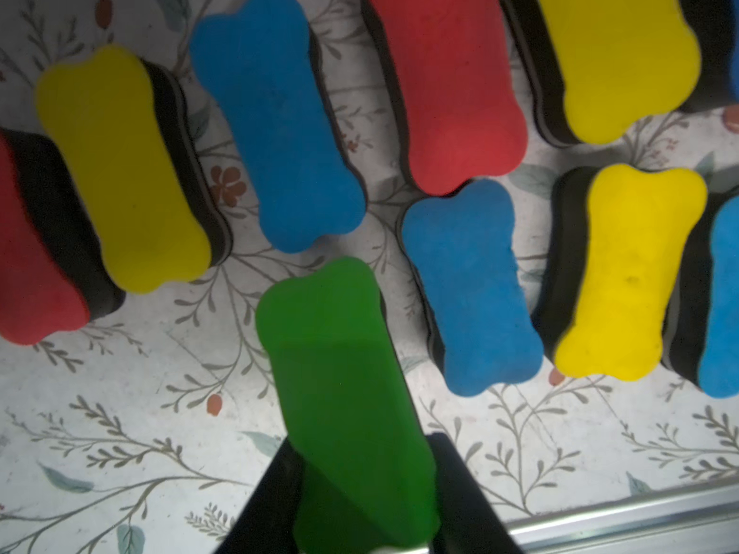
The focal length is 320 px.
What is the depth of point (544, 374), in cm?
13.6
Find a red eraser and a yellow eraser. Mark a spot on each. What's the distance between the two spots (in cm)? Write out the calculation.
Red eraser: at (437, 29), depth: about 8.9 cm
Yellow eraser: at (94, 97), depth: about 9.8 cm
Offset in the image plane: about 10.4 cm
Depth offset = 9.8 - 8.9 = 0.9 cm
Total distance = sqrt(offset in the image plane^2 + depth offset^2) = sqrt(10.4^2 + 0.9^2) = 10.4 cm
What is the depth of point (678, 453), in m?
0.144
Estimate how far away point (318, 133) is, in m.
0.098
